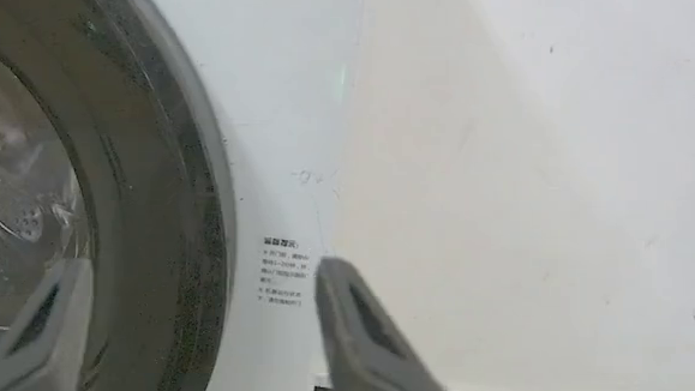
quick check: the door @ (159,178) or the spot at (371,180) closer to cam?

The door @ (159,178)

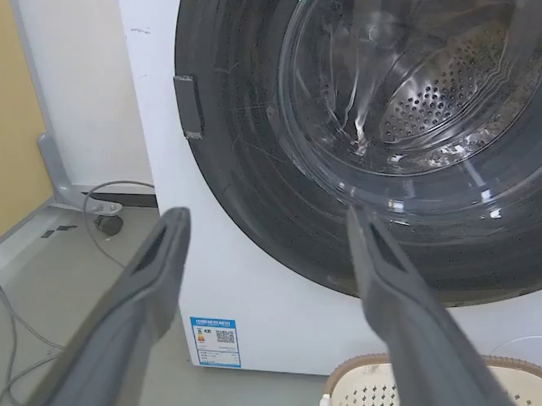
quick check: the spot at (119,73) or the spot at (524,99) closer to cam?

The spot at (524,99)

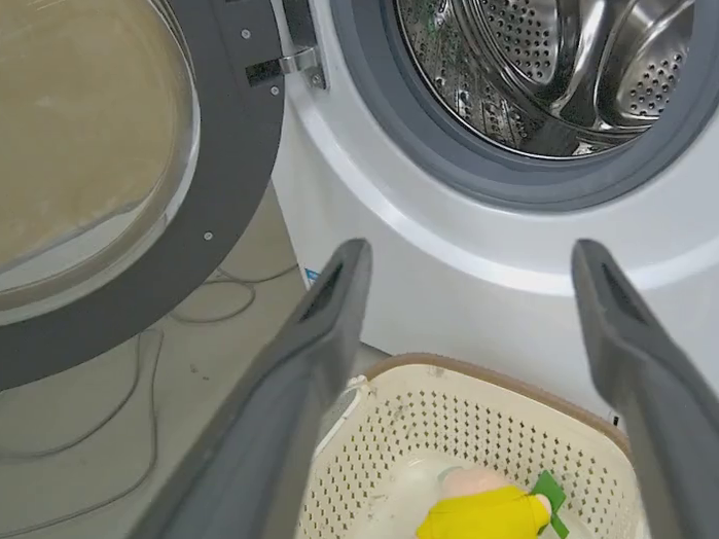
quick check: the spot at (385,294) or the door @ (237,128) closer to cam?

The door @ (237,128)

